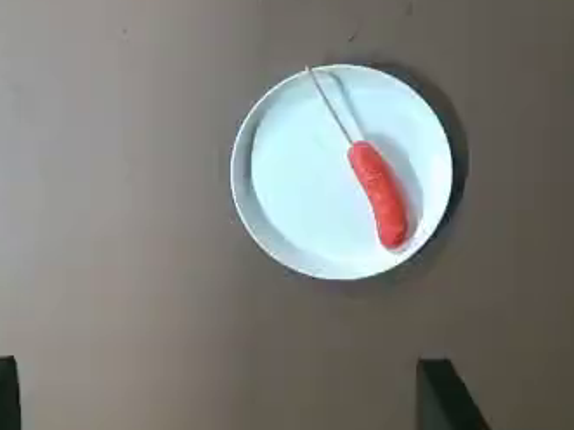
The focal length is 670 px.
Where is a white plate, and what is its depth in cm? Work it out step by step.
Position in the image: (300, 200)
Edges: (231, 171), (451, 171)
Size in the image = 451 - 231 = 220 px
Actual size ~ 18.3 cm
Depth = focal length * actual size / size in the image = 670 * 18.3 / 220 = 55.7 cm
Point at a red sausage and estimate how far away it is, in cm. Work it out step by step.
Position in the image: (373, 174)
Edges: (361, 141), (401, 243)
Size in the image = sqrt((401 - 361)**2 + (243 - 141)**2) = 110 px
Actual size ~ 9.2 cm
Depth = focal length * actual size / size in the image = 670 * 9.2 / 110 = 56.0 cm
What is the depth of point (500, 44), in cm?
54.6
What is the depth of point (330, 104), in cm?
56.0
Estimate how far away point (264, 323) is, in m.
0.603
